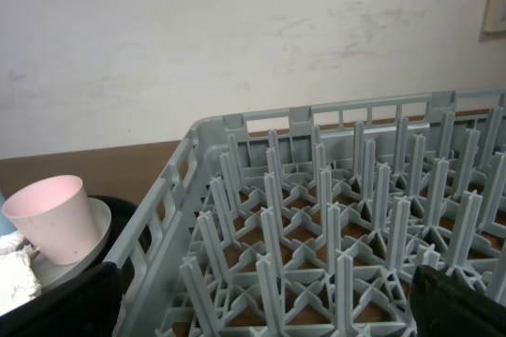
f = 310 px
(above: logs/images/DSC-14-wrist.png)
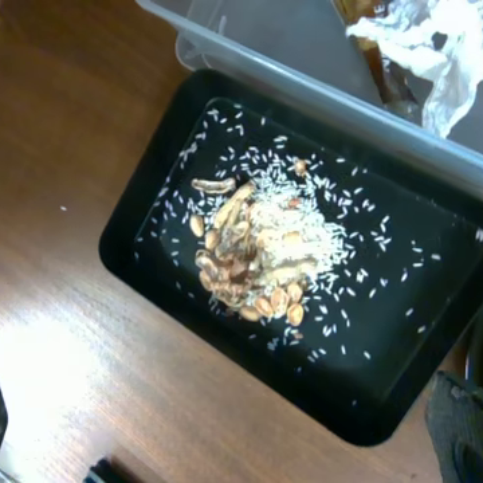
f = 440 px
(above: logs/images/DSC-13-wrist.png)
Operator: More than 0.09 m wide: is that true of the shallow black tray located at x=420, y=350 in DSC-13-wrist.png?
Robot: Yes.
